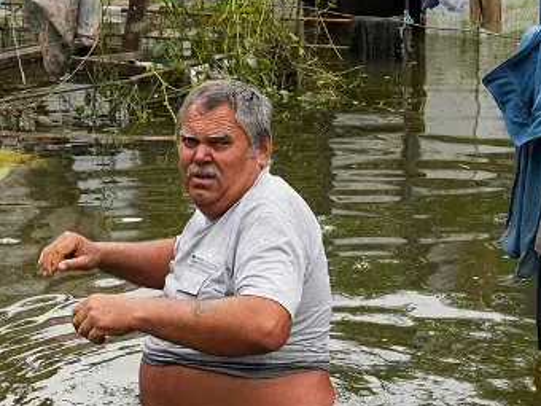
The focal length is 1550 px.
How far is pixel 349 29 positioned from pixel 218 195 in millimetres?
12036

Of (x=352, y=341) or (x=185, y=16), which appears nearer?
(x=352, y=341)

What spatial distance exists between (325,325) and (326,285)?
0.17 metres

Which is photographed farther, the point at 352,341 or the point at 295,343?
the point at 352,341

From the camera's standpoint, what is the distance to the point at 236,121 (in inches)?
204

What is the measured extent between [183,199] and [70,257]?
15.0ft

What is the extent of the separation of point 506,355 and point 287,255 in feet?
7.20

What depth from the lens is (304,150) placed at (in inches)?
459

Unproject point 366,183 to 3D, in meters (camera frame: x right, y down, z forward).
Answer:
(0.65, -0.13, 10.51)

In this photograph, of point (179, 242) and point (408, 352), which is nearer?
point (179, 242)

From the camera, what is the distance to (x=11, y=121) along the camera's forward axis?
40.3 feet

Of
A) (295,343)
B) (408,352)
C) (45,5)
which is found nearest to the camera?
(295,343)

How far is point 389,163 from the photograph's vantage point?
11186 mm

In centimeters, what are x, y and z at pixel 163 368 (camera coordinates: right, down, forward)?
(-38, 59, 562)

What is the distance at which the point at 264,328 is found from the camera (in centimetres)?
489

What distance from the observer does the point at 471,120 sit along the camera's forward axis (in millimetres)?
12892

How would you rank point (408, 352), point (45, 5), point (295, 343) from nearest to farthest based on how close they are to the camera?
point (295, 343)
point (408, 352)
point (45, 5)

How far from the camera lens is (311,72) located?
14.1 metres

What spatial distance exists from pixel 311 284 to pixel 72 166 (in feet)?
19.3

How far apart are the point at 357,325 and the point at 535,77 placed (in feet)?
6.71

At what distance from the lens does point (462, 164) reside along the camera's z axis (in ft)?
36.4

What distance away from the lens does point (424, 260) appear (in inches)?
337

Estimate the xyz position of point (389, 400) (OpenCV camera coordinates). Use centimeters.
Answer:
(49, 81, 637)
